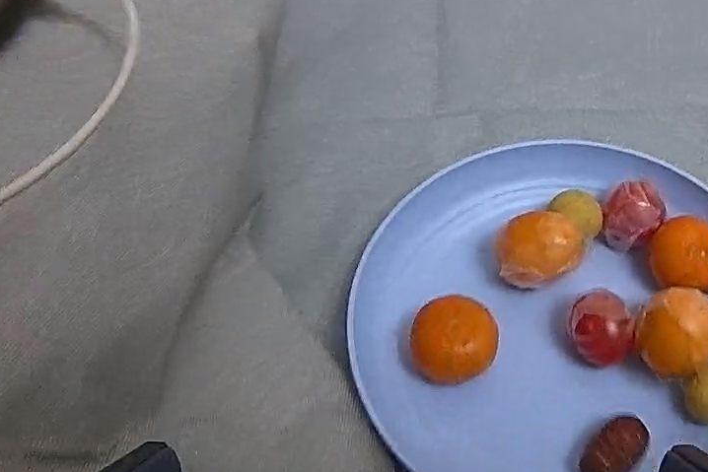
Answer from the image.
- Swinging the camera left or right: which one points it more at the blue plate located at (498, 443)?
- right
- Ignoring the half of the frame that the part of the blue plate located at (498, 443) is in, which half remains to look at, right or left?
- left
